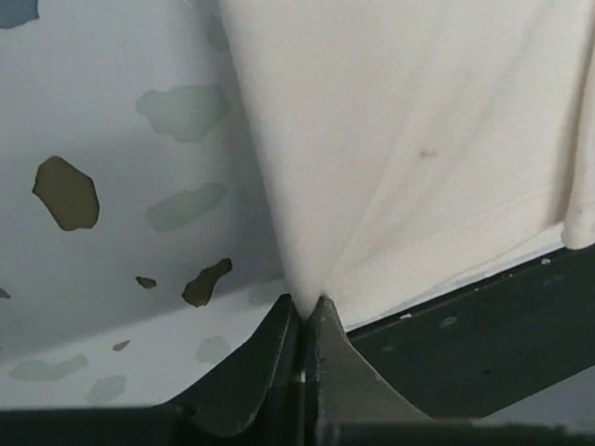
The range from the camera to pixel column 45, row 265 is 0.130 metres.
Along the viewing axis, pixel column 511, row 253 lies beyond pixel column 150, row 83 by 0.085 metres.
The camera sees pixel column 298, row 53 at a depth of 0.118 metres.
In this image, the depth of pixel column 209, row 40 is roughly 0.110 metres.
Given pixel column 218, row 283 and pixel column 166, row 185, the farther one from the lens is pixel column 218, row 283.
